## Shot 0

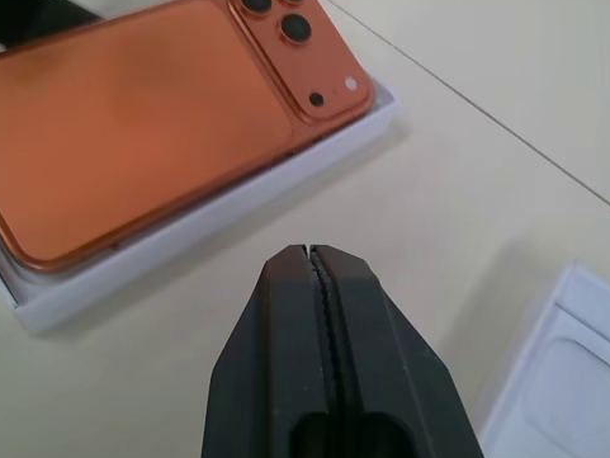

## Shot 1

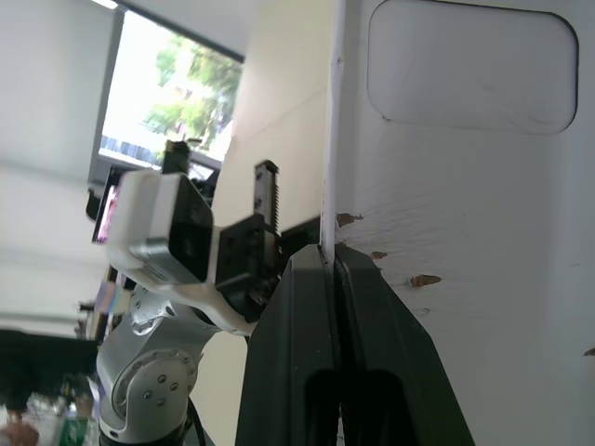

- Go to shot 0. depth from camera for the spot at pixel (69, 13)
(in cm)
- Maybe 19.7 centimetres.
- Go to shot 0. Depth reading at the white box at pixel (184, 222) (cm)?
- 17.6 centimetres.
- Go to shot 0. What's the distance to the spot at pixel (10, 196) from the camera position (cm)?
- The depth is 15.3 centimetres.
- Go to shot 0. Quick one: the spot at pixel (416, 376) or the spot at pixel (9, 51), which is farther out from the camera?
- It would be the spot at pixel (9, 51).
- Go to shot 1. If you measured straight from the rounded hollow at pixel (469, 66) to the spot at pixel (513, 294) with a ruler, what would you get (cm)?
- 7.2 centimetres or so.
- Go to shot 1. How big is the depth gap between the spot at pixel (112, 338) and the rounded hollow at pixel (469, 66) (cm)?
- It's 14.1 centimetres farther away.
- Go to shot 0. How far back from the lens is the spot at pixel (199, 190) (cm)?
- Its depth is about 17.9 centimetres.
